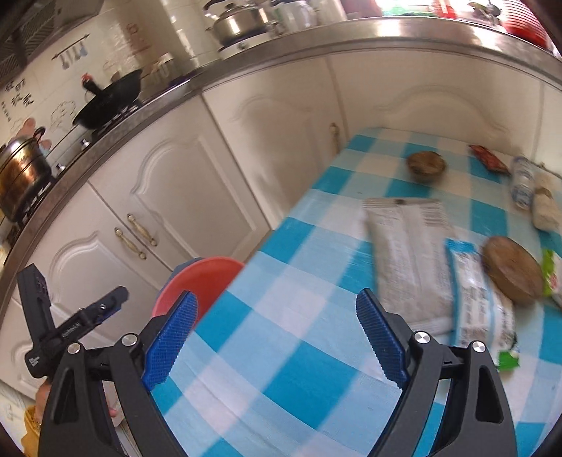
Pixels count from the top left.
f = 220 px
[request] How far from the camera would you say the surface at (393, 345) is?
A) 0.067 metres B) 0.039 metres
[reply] A
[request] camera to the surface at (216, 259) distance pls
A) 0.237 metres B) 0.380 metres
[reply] B
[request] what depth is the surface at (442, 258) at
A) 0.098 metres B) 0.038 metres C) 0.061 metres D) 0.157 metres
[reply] D
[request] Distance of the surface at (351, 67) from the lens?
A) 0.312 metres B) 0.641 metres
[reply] A
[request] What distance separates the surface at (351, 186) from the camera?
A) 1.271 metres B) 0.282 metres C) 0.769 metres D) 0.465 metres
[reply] B
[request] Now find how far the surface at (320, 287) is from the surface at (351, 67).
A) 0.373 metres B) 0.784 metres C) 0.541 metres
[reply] A
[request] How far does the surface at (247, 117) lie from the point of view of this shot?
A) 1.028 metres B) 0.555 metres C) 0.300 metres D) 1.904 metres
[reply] B
